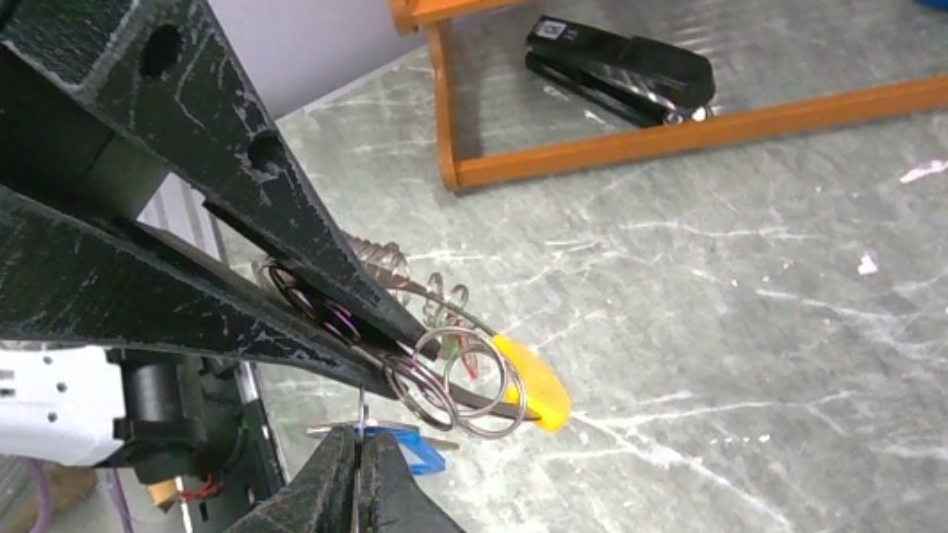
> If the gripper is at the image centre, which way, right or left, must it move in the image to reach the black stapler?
right
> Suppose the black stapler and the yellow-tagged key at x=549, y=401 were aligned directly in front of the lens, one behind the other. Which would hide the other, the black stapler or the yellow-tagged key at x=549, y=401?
the yellow-tagged key
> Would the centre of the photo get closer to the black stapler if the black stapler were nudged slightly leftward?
yes
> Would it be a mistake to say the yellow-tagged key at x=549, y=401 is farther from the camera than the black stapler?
yes
